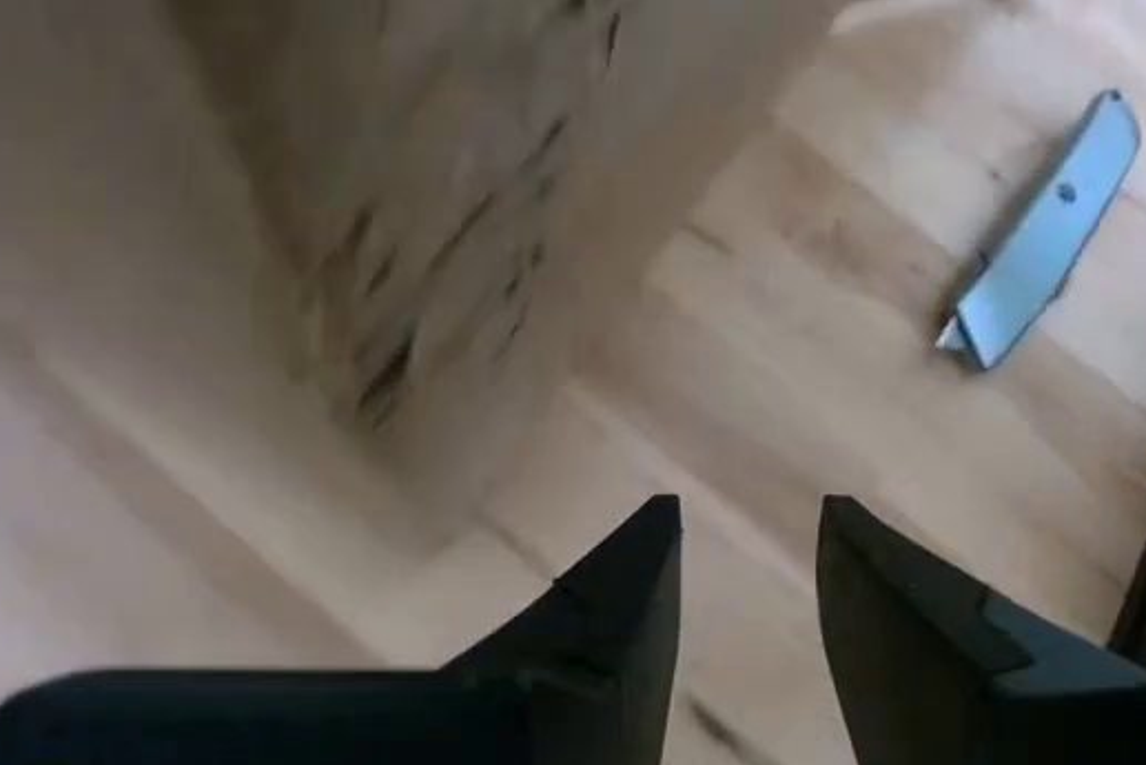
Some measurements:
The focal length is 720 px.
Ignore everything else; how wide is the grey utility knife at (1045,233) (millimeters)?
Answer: 28 mm or so.
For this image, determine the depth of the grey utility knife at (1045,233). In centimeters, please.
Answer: It's about 25.7 cm away.
